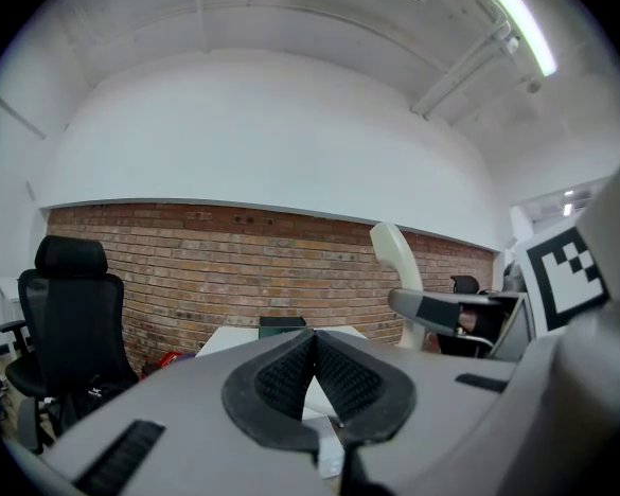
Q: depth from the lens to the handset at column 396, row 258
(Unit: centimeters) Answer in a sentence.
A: The depth of the handset at column 396, row 258 is 16.8 centimeters.
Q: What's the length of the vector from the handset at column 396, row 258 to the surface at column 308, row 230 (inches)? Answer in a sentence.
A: The distance of the handset at column 396, row 258 from the surface at column 308, row 230 is about 32.7 inches.
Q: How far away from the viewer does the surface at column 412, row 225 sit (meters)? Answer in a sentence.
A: The surface at column 412, row 225 has a depth from the camera of 1.009 meters.
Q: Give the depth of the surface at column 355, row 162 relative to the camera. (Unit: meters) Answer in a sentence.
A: Seen from the camera, the surface at column 355, row 162 lies at a depth of 0.945 meters.
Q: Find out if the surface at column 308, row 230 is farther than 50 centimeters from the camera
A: Yes.
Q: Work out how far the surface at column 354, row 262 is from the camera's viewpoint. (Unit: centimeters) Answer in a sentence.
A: The z-distance from the camera to the surface at column 354, row 262 is 102.9 centimeters.
